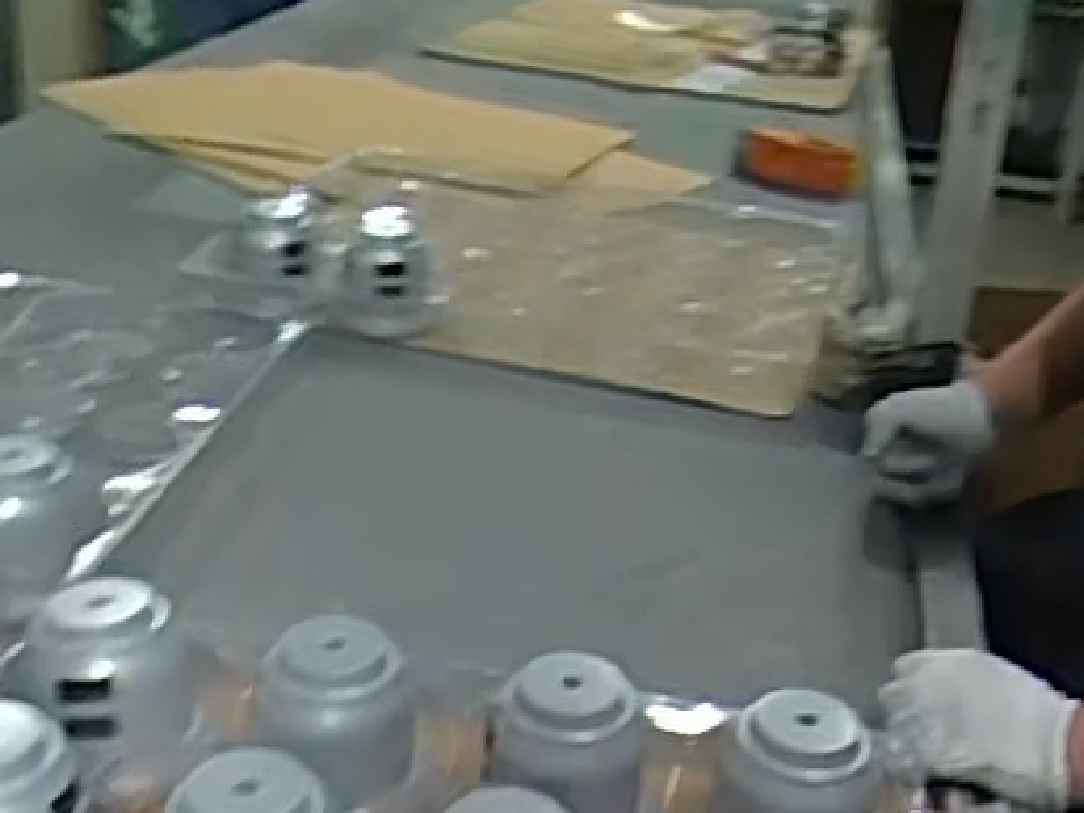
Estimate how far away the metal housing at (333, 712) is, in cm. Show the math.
Endpoints: (340, 614), (342, 811)
True size ≈ 9.0 cm
Size in pixels = √((342 - 340)² + (811 - 614)²) = 197 px
Focal length ≈ 1490 px
Depth = focal length × true size / size in pixels = 1490 × 9.0 / 197 = 68.1 cm
